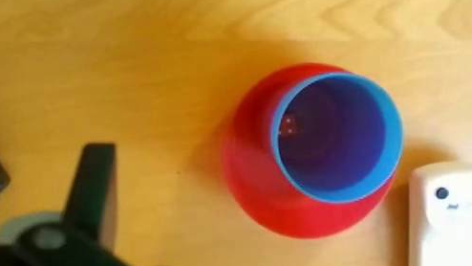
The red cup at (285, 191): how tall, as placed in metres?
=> It stands 0.107 m high.
